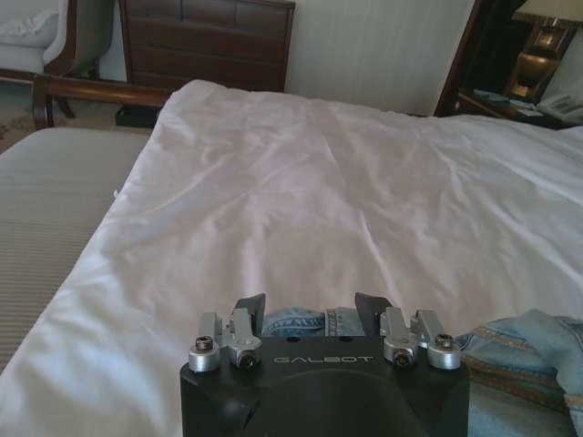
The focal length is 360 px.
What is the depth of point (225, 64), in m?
2.65
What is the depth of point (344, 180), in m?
0.78
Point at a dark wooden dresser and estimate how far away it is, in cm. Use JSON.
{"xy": [231, 43], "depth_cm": 258.3}
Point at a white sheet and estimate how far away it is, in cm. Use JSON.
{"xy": [294, 199], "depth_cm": 68.7}
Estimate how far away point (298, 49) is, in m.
3.16
